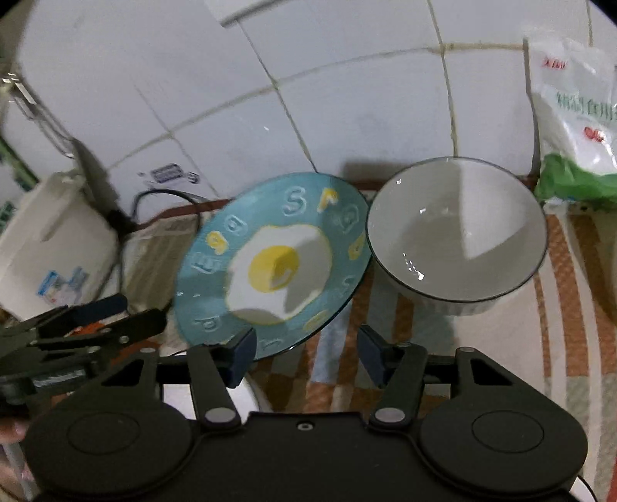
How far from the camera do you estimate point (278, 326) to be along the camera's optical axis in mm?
228

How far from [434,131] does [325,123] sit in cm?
10.3

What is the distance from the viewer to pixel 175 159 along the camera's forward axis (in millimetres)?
330

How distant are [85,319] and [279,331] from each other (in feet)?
0.553

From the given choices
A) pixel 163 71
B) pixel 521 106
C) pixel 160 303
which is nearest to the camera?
pixel 521 106

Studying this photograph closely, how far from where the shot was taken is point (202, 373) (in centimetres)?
7.6

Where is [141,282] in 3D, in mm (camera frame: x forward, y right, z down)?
(352, -225, 19)

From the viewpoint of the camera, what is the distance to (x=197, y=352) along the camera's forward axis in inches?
3.58

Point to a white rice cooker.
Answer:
(54, 247)

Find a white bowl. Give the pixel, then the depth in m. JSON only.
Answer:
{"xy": [457, 236], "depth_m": 0.203}

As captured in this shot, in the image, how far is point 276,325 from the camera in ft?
0.754

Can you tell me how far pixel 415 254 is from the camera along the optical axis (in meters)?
0.216

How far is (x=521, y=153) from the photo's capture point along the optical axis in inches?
7.92

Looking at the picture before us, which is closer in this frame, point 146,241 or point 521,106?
point 521,106

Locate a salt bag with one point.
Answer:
[575, 128]

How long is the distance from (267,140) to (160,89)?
138 mm

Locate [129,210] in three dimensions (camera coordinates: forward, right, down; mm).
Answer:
(462, -330, -108)

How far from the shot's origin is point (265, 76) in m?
0.217

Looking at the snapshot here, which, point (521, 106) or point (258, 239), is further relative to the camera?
point (258, 239)

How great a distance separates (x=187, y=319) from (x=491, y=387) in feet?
0.790
